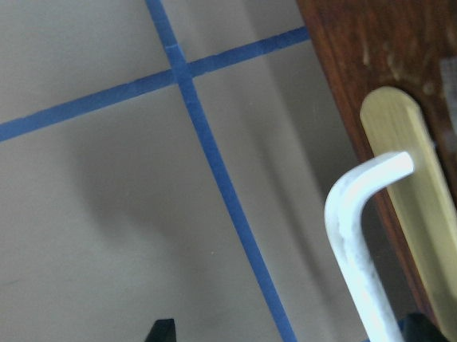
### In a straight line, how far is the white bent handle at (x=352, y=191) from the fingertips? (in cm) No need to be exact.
7 centimeters

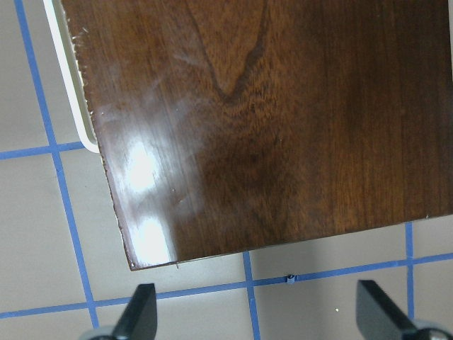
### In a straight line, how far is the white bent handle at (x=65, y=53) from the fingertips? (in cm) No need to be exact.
25 centimeters

